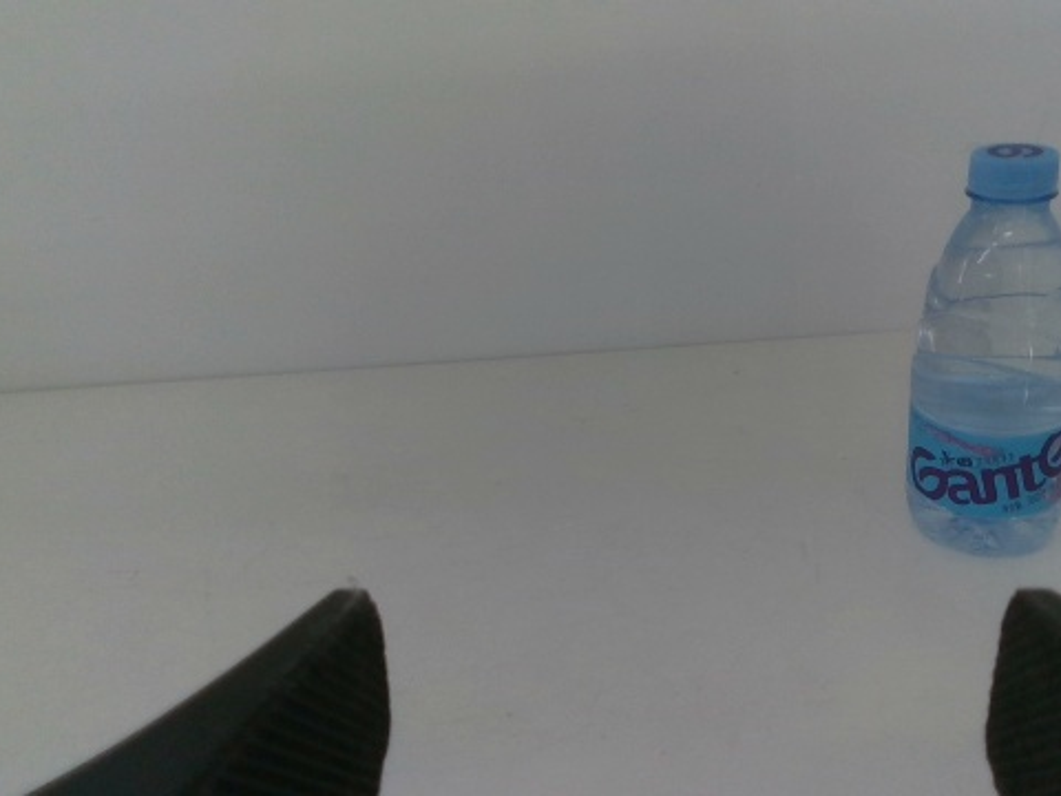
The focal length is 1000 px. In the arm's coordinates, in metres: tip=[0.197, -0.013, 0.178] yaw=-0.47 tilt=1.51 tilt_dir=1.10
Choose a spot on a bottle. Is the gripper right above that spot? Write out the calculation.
Bottle: at (998, 334)
Spot straight below the gripper: below the picture
Error right in the picture ≈ 0.125 m
Error up in the picture ≈ 0.260 m
Picture right, in the arm's axes = (cos(yaw), sin(yaw)) = (cos(-0.47), sin(-0.47)) = (0.892, -0.453)
Picture up, in the arm's axes = (-sin(yaw), cos(yaw)) = (0.453, 0.892)
Move = error right × picture right + error up × picture up = 0.125 × (0.892, -0.453) + 0.260 × (0.453, 0.892) = (0.229, 0.175) m
Target = tip + move = (0.197, -0.013) + (0.229, 0.175) = (0.426, 0.162) m
Distance to move = √(0.229² + 0.175²) = 0.288 m
Lined up (within 0.02 m)? 0.288 ≥ 0.02, so no
